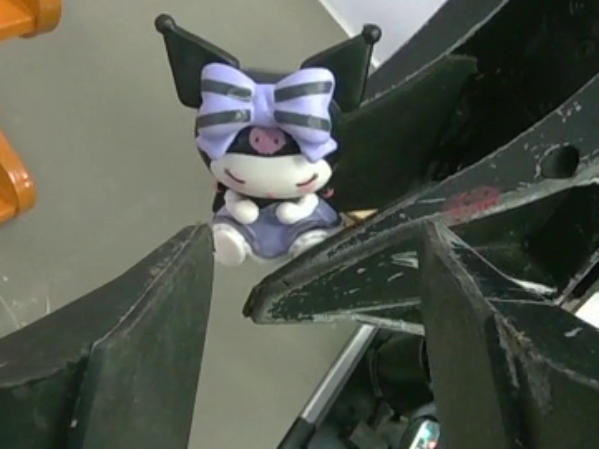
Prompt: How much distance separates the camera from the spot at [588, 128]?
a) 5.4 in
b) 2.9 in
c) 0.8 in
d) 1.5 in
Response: a) 5.4 in

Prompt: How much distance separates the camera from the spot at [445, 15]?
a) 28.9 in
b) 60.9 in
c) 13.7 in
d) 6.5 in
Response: d) 6.5 in

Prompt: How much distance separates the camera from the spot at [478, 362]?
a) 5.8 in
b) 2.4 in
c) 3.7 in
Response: c) 3.7 in

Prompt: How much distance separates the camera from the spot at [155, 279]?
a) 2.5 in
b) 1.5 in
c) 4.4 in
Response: c) 4.4 in

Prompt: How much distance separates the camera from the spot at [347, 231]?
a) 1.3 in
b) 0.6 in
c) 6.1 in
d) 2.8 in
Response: c) 6.1 in

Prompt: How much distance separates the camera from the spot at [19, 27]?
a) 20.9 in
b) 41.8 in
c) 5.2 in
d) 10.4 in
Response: d) 10.4 in

